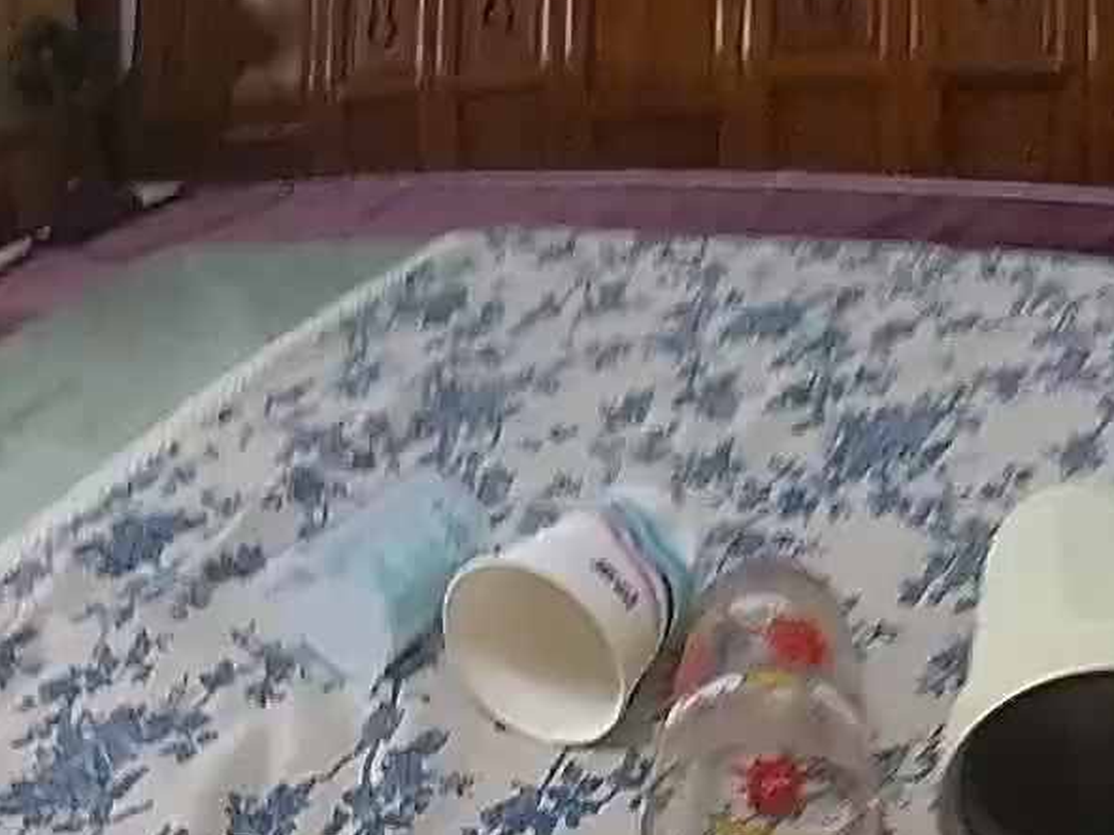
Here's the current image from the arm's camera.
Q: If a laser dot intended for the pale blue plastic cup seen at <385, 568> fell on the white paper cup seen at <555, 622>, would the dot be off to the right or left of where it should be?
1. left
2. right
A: 2.
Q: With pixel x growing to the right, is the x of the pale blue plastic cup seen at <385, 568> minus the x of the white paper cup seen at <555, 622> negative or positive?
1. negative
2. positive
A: 1.
